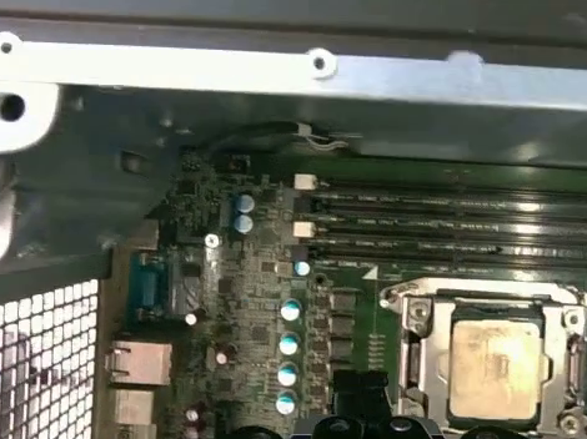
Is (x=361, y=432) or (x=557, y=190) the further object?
(x=557, y=190)

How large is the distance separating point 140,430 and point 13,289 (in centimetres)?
10.3

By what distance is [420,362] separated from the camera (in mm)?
218

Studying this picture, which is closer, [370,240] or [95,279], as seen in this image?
[95,279]

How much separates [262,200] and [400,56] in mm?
155

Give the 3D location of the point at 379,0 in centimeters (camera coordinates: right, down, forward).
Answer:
(1.3, -3.4, 7.6)

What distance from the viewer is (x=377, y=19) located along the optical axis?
0.076m

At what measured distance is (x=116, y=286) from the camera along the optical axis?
8.14 inches

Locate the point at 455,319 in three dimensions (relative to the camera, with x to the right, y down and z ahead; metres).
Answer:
(0.071, 0.044, 0.216)

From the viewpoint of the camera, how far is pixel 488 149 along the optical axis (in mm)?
193

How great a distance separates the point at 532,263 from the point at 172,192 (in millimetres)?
167

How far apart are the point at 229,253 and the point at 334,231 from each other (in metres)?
0.049

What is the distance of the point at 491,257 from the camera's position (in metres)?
0.219

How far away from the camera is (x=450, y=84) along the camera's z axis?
7.6 centimetres

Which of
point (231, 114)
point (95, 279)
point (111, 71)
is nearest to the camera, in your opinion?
point (111, 71)

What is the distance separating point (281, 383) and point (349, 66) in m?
0.172

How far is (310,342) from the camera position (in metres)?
0.226

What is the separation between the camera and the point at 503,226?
21.9 cm

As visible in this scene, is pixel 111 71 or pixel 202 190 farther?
pixel 202 190

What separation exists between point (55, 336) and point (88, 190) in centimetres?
6.4

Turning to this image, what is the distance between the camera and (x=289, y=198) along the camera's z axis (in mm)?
226

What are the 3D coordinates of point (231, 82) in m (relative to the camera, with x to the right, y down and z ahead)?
(-0.010, -0.022, 0.079)

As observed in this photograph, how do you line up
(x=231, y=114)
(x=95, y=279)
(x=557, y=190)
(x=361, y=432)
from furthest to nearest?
(x=557, y=190), (x=95, y=279), (x=231, y=114), (x=361, y=432)
